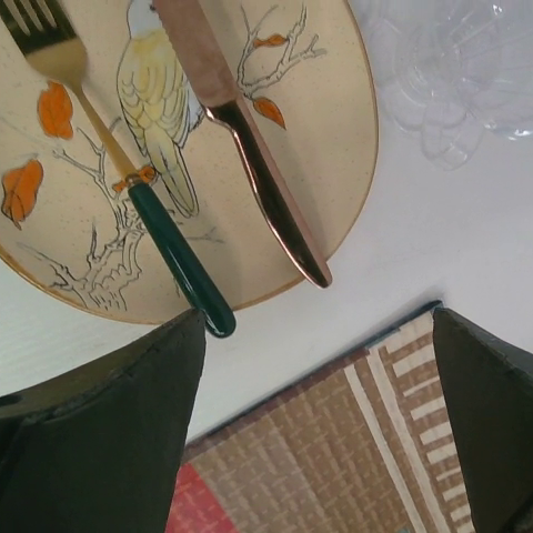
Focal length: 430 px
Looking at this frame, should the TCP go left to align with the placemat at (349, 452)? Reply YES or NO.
NO
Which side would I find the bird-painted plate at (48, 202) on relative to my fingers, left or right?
left
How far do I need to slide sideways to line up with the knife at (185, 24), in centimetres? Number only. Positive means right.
-5.9
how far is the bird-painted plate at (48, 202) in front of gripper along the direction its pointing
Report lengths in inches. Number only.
2.7
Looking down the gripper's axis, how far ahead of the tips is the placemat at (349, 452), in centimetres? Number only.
1.3
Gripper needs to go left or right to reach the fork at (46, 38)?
left
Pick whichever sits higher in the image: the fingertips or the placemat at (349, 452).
the fingertips
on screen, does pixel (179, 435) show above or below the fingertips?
below
